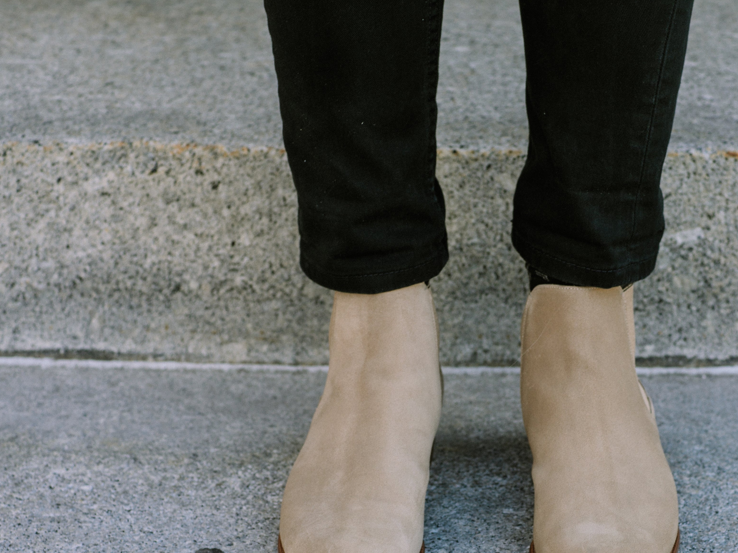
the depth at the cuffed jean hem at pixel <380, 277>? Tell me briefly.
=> 81.7 cm, roughly.
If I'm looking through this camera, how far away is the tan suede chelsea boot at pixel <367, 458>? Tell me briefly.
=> Roughly 81.6 cm.
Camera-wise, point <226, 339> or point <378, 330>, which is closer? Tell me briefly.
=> Point <378, 330> is closer to the camera.
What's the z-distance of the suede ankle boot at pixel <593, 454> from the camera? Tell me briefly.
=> Its depth is about 81.8 cm.
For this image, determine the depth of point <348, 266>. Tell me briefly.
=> That's 80.8 cm.
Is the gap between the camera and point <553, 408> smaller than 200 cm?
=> Yes.
